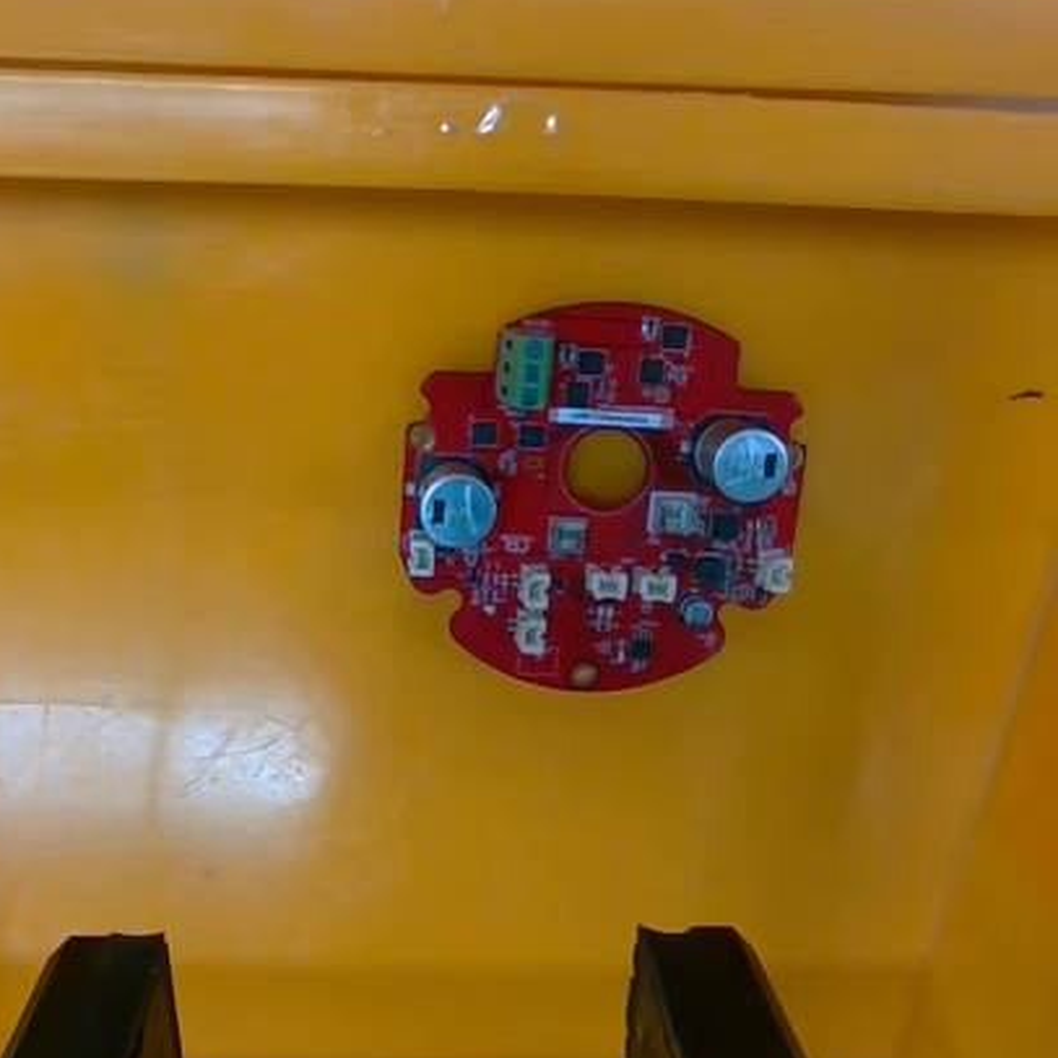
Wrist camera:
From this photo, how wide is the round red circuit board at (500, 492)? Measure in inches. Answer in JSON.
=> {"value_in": 3.5}
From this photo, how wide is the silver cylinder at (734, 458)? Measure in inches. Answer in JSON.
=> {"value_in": 0.8}
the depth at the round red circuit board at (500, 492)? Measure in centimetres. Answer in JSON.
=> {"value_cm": 22.9}
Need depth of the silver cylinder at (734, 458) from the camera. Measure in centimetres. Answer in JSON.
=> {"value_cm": 21.5}
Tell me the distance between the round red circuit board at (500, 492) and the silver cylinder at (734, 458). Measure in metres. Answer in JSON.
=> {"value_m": 0.051}
